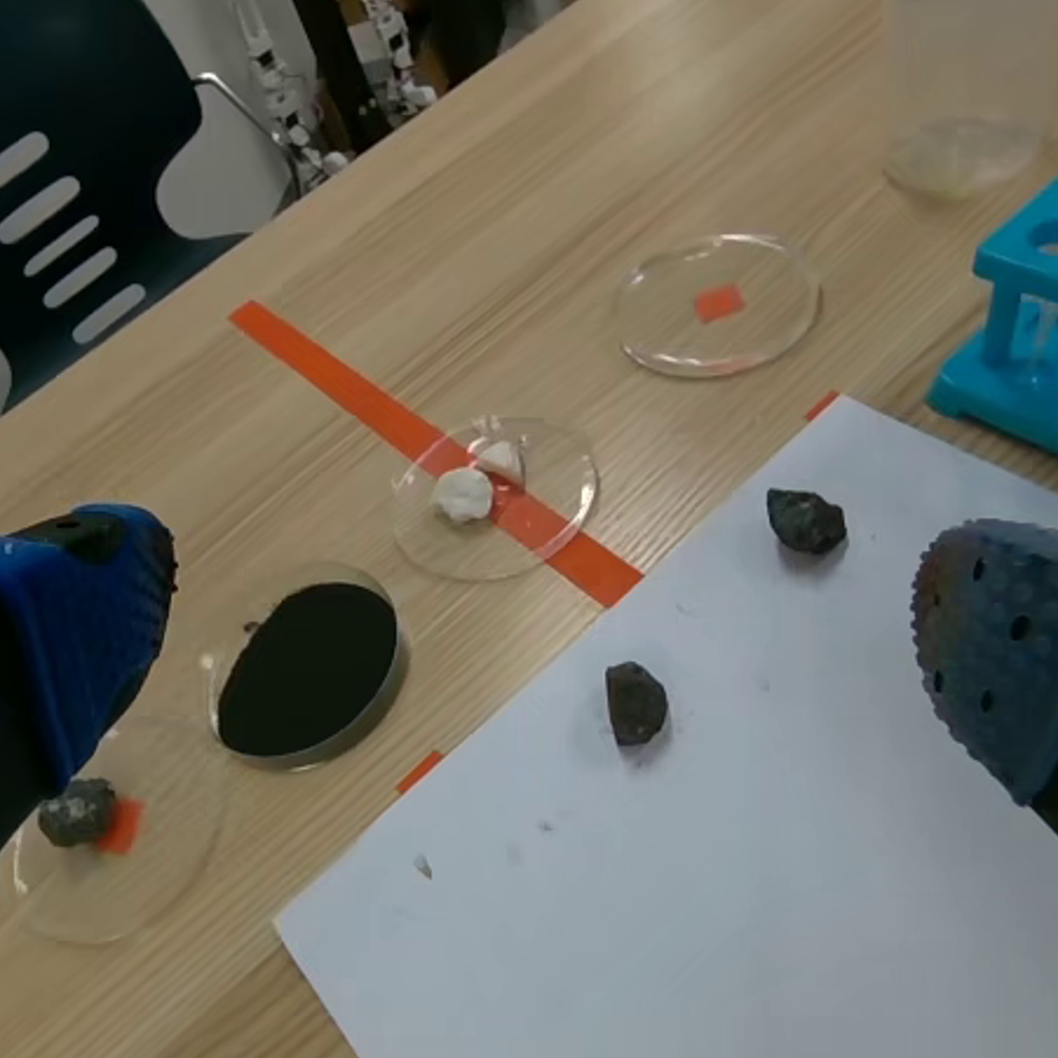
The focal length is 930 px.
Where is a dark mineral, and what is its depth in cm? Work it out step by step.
Location: (810, 526)
Endpoints: (770, 519), (844, 527)
Size in the image = √((844 − 770)² + (527 − 519)²) = 74 px
Actual size ≈ 2.6 cm
Distance from the camera = focal length × actual size / size in the image = 930 × 2.6 / 74 = 32.7 cm
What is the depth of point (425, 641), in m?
0.361
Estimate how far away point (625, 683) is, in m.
0.301
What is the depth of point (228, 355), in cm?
52.3
